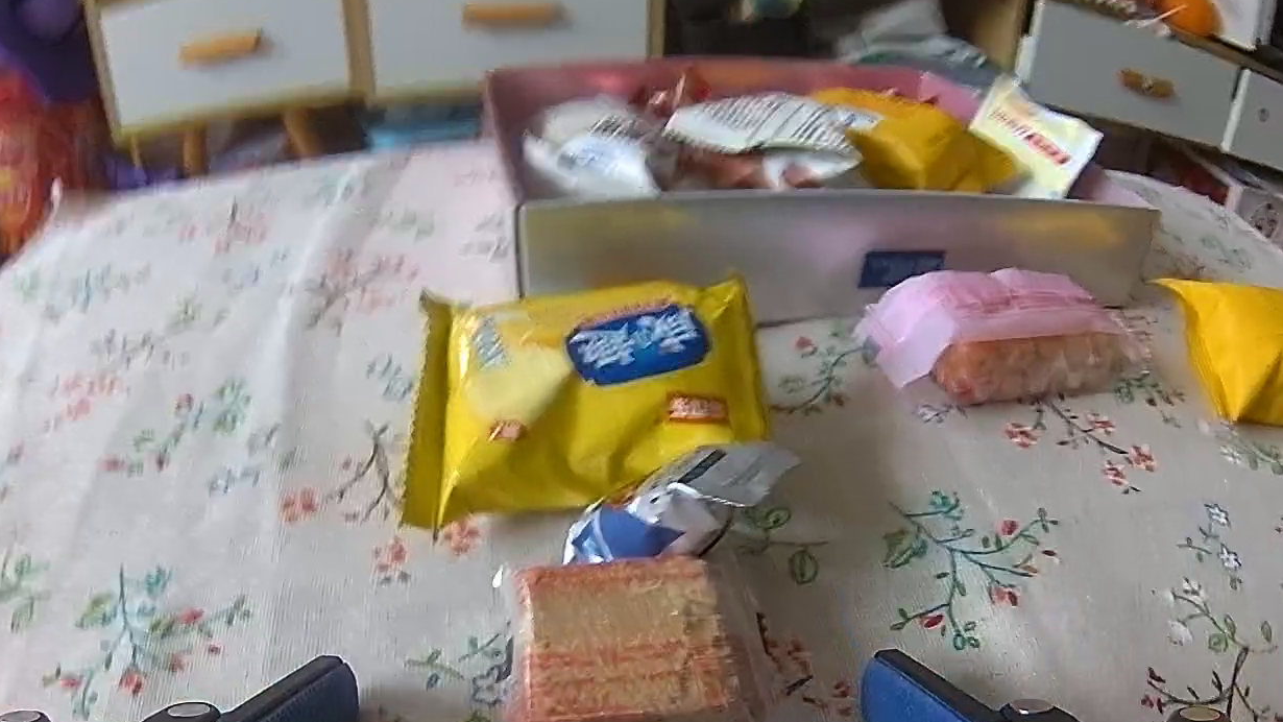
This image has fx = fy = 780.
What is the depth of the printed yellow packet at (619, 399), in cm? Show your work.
Actual size ≈ 8.3 cm
Endpoints: (412, 416), (761, 388)
Size in pixels = sqrt((761 - 412)^2 + (416 - 388)^2) = 350 px
Distance from the camera = focal length * actual size / size in pixels = 780 * 8.3 / 350 = 18.5 cm
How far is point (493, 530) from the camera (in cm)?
18.4
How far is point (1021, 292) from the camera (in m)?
0.213
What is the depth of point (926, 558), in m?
0.174
